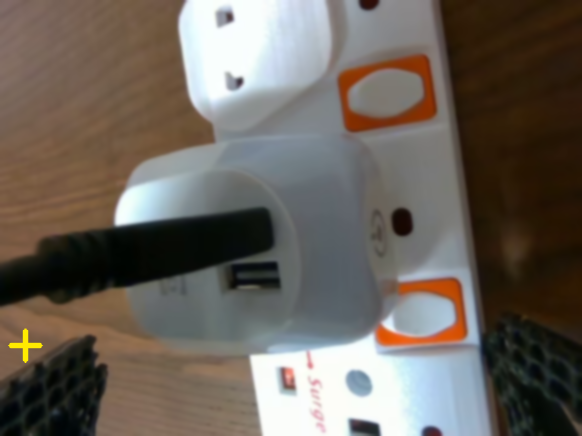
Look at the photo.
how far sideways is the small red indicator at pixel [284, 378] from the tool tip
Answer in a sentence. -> The off-center distance of the small red indicator at pixel [284, 378] from the gripper centerline is 2 millimeters to the right.
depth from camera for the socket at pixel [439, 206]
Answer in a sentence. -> Relative to the camera, the socket at pixel [439, 206] sits at a depth of 93 millimeters.
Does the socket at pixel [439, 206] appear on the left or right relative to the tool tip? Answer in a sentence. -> In this image, the socket at pixel [439, 206] sits on the gripper's right.
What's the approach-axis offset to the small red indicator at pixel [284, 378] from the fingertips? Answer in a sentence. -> Looking down the gripper's axis, the fingertips are behind the small red indicator at pixel [284, 378] by 13 millimeters.
